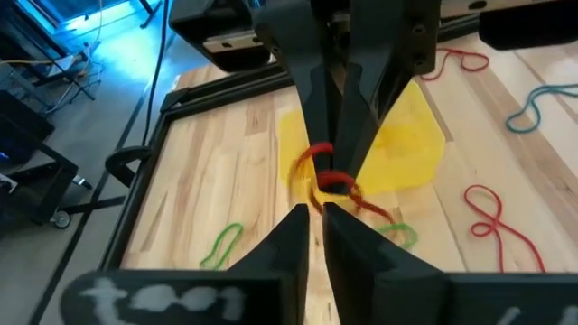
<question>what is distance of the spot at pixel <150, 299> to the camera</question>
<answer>0.04 metres</answer>
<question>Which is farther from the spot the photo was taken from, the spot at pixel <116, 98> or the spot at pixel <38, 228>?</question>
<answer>the spot at pixel <116, 98></answer>
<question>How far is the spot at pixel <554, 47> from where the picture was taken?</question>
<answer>0.42 metres</answer>
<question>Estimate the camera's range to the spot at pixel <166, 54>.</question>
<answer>3.09 metres</answer>
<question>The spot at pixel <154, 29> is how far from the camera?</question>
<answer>3.70 metres</answer>
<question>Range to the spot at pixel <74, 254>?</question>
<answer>1.69 metres</answer>
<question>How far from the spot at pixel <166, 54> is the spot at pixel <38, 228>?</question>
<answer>2.01 metres</answer>
